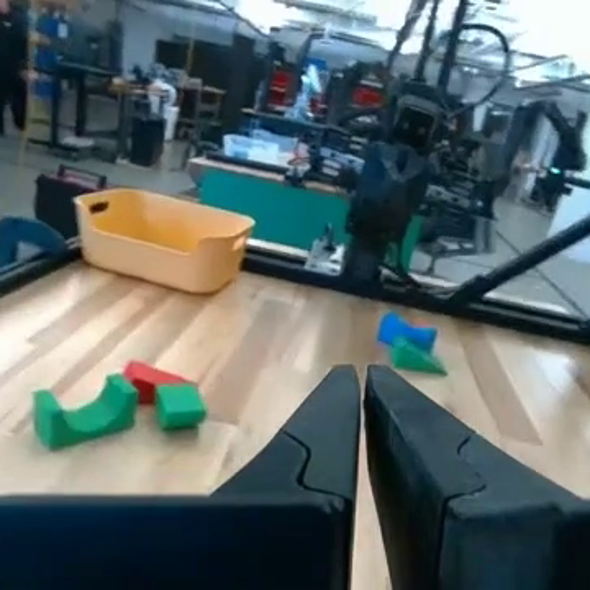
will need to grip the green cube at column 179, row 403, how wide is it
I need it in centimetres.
around 3.4 centimetres
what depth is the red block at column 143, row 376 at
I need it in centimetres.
around 41.4 centimetres
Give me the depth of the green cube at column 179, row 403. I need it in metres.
around 0.386 metres
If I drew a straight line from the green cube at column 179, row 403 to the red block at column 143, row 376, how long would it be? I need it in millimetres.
around 48 millimetres
